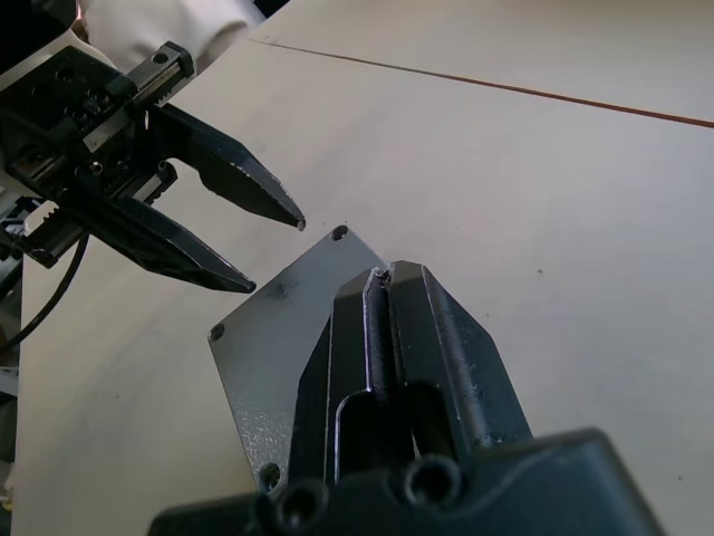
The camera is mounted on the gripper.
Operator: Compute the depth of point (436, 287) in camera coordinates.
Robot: Approx. 7.9 centimetres
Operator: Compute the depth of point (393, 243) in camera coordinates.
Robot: Approx. 22.6 centimetres
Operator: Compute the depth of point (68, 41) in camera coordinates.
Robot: Approx. 14.1 centimetres
